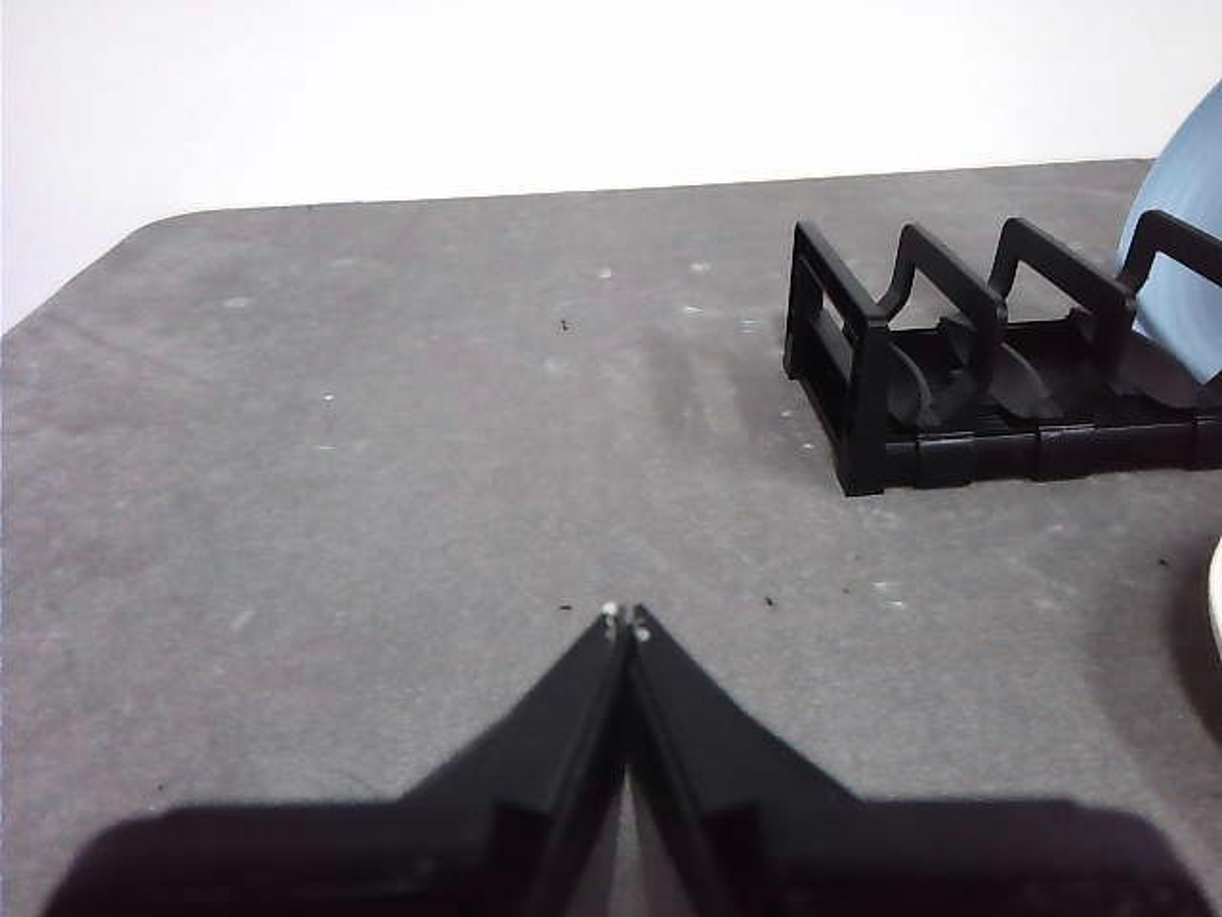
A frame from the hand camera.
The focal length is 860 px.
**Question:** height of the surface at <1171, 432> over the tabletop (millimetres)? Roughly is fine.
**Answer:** It's 17 mm up.

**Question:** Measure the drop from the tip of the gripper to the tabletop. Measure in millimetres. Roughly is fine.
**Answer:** The tips are 118 mm up.

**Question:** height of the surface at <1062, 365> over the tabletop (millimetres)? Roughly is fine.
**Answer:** Its height is 16 mm.

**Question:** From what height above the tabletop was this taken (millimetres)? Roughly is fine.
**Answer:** The camera is at 213 mm.

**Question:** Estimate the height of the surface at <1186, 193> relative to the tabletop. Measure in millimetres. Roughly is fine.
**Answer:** It's 79 mm up.

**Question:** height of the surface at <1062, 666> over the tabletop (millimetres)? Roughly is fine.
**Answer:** It's 0 mm up.

